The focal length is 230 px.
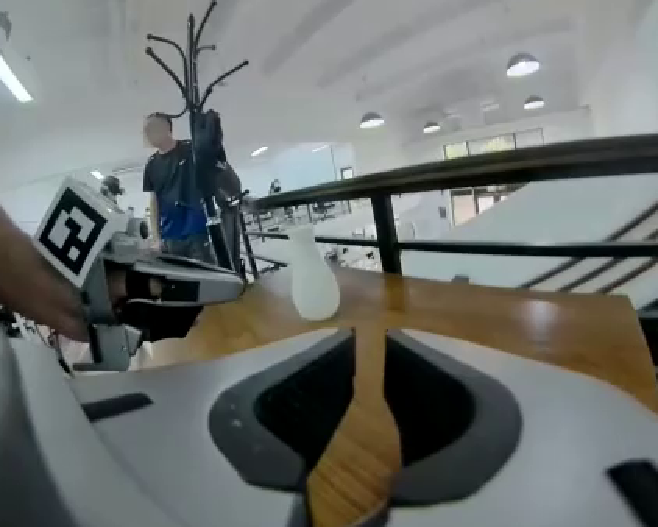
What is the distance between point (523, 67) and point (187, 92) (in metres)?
4.07

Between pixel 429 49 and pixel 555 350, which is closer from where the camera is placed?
pixel 555 350

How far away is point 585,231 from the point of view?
114.0 cm

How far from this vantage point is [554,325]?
0.931 feet

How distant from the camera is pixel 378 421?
272mm

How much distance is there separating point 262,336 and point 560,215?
2.12 metres

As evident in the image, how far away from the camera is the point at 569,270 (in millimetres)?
1310

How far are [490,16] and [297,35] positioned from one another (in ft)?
11.28

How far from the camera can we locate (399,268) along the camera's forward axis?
813 millimetres

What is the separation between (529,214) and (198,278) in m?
2.18

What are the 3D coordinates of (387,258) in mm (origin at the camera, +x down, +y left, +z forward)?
(-16, -201, 796)

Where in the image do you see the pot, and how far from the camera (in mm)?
[312,278], 519 mm

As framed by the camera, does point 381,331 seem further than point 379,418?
Yes

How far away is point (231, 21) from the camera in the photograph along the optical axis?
7.807 feet

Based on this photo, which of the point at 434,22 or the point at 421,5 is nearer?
the point at 421,5

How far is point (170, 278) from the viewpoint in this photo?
0.617ft

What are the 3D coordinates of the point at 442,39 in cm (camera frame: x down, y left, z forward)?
(-416.2, -200.4, 281.9)

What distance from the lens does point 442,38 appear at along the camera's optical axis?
2.78 meters
